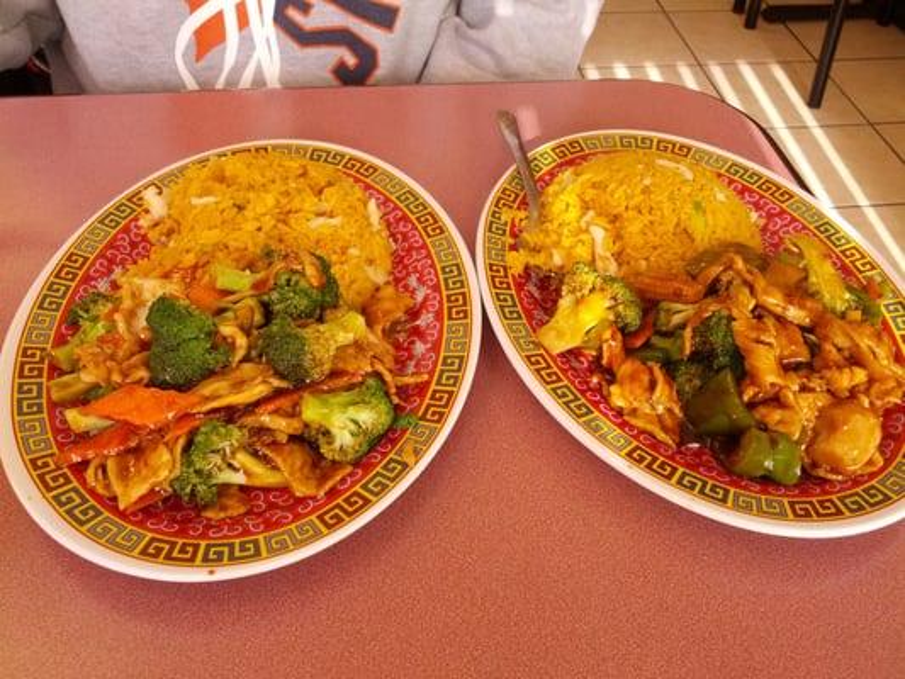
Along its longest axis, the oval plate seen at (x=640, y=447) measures 29.1 cm.
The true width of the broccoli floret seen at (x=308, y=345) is 3.9 cm.
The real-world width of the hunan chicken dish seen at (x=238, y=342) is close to 16.4 cm.
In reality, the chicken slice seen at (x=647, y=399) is 3.4 cm wide.
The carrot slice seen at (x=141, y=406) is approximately 2.1 cm in width.
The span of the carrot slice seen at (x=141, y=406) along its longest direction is 6.5 cm.
